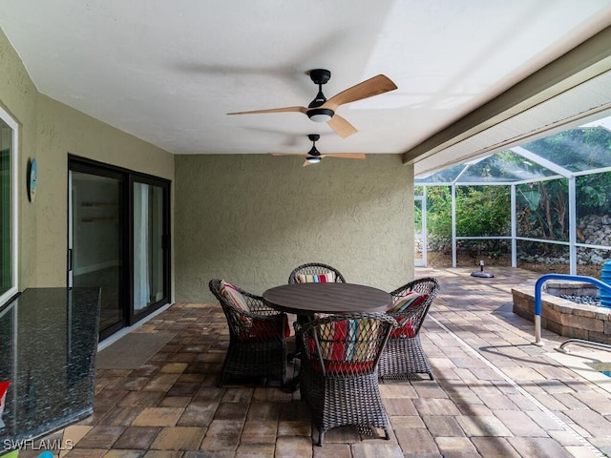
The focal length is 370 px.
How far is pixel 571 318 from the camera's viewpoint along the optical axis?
4.04 meters

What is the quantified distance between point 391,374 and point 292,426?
1.02 m

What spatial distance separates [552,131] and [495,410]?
8.48ft

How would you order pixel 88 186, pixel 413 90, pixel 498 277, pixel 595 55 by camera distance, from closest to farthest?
pixel 595 55 < pixel 413 90 < pixel 88 186 < pixel 498 277

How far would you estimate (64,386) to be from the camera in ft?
3.39

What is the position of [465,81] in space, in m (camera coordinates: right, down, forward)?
(1.20, -1.10, 2.77)

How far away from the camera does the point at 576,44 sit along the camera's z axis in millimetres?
2141

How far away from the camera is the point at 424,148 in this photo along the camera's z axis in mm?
4930

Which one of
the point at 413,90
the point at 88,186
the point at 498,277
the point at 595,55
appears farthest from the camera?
the point at 498,277

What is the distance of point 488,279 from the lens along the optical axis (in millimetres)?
8023

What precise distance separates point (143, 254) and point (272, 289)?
2.58m

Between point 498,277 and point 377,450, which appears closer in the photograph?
point 377,450

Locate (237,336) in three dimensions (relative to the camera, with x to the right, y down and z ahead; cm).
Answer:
(-56, 88, 302)

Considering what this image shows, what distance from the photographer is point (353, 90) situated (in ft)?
7.13

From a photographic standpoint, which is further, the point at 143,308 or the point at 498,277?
the point at 498,277

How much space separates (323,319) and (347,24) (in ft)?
5.39

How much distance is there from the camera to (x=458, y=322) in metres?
4.79

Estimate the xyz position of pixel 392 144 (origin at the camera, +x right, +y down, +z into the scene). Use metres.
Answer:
(1.24, -1.20, 5.26)

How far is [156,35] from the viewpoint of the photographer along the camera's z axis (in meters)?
2.09

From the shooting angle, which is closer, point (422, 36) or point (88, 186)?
point (422, 36)

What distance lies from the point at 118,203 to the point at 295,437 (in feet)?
11.5

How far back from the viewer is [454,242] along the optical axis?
9.95 m

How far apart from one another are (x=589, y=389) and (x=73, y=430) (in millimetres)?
3712
